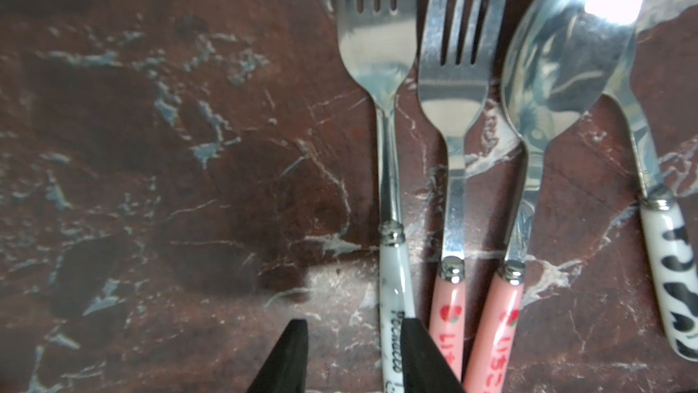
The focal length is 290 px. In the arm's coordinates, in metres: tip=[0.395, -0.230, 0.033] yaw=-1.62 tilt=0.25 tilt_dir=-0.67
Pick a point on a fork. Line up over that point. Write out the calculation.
Fork: at (375, 23)
Where the gripper would land: (348, 299)
Gap right in the image ~ 0.009 m
Gap up in the image ~ 0.089 m
Image right, in the arm's axes = (cos(yaw), sin(yaw)) = (cos(-1.62), sin(-1.62)) = (-0.049, -0.999)
Image up, in the arm's axes = (-sin(yaw), cos(yaw)) = (0.999, -0.049)
Move = gap right * image right + gap up * image up = 0.009 * (-0.049, -0.999) + 0.089 * (0.999, -0.049) = (0.088, -0.013) m
Target = tip + move = (0.395, -0.230) + (0.088, -0.013) = (0.483, -0.243) m
Distance to move = sqrt(0.088**2 + (-0.013)**2) = 0.089 m
Already lined up (within 0.02 m)? 0.089 >= 0.02, so no
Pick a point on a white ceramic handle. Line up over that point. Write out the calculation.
White ceramic handle: at (686, 321)
Where the gripper would land: (348, 299)
Gap right in the image ~ 0.137 m
Gap up in the image ~ -0.016 m
Image right, in the arm's axes = (cos(yaw), sin(yaw)) = (cos(-1.62), sin(-1.62)) = (-0.049, -0.999)
Image up, in the arm's axes = (-sin(yaw), cos(yaw)) = (0.999, -0.049)
Move = gap right * image right + gap up * image up = 0.137 * (-0.049, -0.999) + (-0.016) * (0.999, -0.049) = (-0.023, -0.136) m
Target = tip + move = (0.395, -0.230) + (-0.023, -0.136) = (0.372, -0.366) m
Distance to move = sqrt((-0.023)**2 + (-0.136)**2) = 0.138 m
Already lined up (within 0.02 m)? 0.138 >= 0.02, so no
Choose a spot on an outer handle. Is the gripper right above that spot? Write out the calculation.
Outer handle: at (502, 308)
Where the gripper would land: (348, 299)
Gap right in the image ~ 0.055 m
Gap up in the image ~ -0.002 m
Image right, in the arm's axes = (cos(yaw), sin(yaw)) = (cos(-1.62), sin(-1.62)) = (-0.049, -0.999)
Image up, in the arm's axes = (-sin(yaw), cos(yaw)) = (0.999, -0.049)
Move = gap right * image right + gap up * image up = 0.055 * (-0.049, -0.999) + (-0.002) * (0.999, -0.049) = (-0.005, -0.055) m
Target = tip + move = (0.395, -0.230) + (-0.005, -0.055) = (0.390, -0.285) m
Distance to move = sqrt((-0.005)**2 + (-0.055)**2) = 0.055 m
Lined up (within 0.02 m)? 0.055 >= 0.02, so no
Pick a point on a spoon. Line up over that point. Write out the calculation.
Spoon: at (574, 33)
Where the gripper would land: (348, 299)
Gap right in the image ~ 0.061 m
Gap up in the image ~ 0.085 m
Image right, in the arm's axes = (cos(yaw), sin(yaw)) = (cos(-1.62), sin(-1.62)) = (-0.049, -0.999)
Image up, in the arm's axes = (-sin(yaw), cos(yaw)) = (0.999, -0.049)
Move = gap right * image right + gap up * image up = 0.061 * (-0.049, -0.999) + 0.085 * (0.999, -0.049) = (0.082, -0.065) m
Target = tip + move = (0.395, -0.230) + (0.082, -0.065) = (0.477, -0.295) m
Distance to move = sqrt(0.082**2 + (-0.065)**2) = 0.105 m
Already lined up (within 0.02 m)? 0.105 >= 0.02, so no
